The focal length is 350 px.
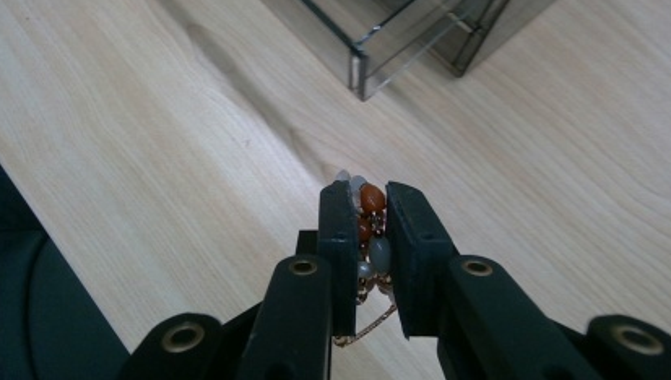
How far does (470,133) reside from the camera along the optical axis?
20.4cm

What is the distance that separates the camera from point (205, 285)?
0.588ft

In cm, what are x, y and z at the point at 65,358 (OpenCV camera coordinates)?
(-17.1, 10.7, 22.4)

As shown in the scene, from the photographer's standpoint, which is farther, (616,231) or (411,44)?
(616,231)

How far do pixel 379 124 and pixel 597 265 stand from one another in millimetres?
139

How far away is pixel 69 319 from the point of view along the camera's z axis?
9.10 inches

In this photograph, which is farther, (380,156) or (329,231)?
(380,156)

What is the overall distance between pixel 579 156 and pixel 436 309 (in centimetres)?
17.9

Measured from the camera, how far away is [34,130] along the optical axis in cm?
20.0

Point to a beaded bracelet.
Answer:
[367, 226]

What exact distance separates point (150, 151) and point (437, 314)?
182mm

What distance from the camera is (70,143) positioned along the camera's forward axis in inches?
7.81

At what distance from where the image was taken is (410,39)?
0.425ft

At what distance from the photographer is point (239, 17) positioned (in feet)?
0.731

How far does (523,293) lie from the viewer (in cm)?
6.1

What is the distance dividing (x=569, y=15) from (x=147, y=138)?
0.275m

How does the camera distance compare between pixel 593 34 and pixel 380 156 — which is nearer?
pixel 380 156

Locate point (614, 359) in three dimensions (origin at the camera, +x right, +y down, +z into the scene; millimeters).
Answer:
(41, 25, 51)
